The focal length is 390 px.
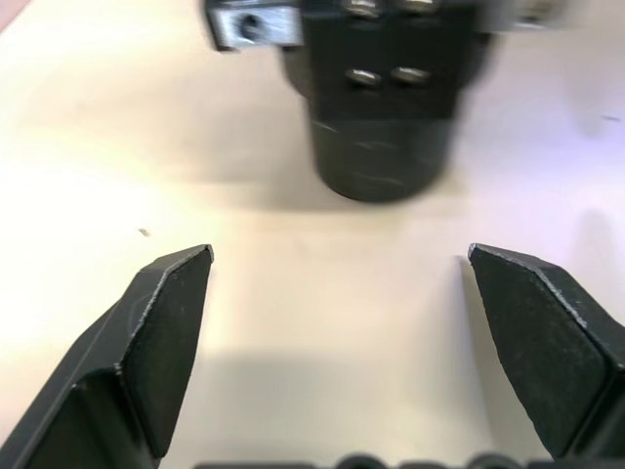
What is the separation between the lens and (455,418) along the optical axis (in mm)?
85

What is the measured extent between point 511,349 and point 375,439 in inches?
1.40

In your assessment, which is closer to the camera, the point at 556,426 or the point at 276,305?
the point at 556,426

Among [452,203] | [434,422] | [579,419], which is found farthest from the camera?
[452,203]

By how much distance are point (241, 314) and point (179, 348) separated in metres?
0.03

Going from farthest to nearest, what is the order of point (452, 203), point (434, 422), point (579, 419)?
1. point (452, 203)
2. point (434, 422)
3. point (579, 419)

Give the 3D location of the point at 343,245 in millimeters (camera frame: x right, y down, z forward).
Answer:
(9, 4, 113)

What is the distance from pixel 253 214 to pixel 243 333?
0.129ft

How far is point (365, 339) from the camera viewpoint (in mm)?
98

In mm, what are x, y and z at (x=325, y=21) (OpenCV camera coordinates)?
(3, -39, 70)

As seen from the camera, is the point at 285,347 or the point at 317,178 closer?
the point at 285,347

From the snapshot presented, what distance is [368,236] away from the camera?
0.11 metres

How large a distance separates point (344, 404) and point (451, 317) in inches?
1.39

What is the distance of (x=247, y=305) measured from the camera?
105mm

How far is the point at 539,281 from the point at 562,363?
1.5 cm

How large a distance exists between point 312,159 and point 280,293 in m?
0.05

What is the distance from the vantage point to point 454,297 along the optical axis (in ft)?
0.33

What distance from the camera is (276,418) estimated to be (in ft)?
0.28

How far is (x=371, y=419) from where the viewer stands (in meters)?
0.09

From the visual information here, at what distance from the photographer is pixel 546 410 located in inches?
2.72

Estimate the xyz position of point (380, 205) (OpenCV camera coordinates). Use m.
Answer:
(0.021, -0.009, 0.119)

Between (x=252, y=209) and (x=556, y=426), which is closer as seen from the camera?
(x=556, y=426)

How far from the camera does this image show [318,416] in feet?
0.29
